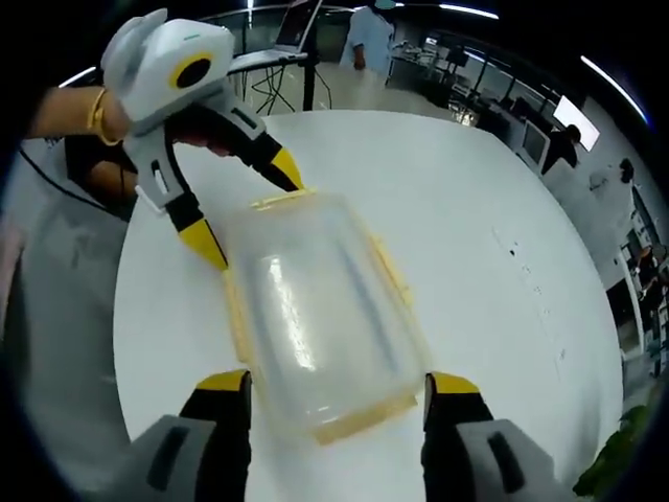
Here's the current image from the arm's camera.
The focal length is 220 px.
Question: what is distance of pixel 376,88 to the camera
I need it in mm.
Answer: The camera is 2548 mm from pixel 376,88.

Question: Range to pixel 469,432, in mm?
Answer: The depth is 47 mm.

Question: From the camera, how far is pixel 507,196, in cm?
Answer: Around 37.3 cm.

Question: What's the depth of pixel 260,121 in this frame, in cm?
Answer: That's 14.5 cm.

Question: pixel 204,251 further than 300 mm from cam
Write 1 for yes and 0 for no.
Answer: 0

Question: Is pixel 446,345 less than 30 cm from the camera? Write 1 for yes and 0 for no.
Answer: 1

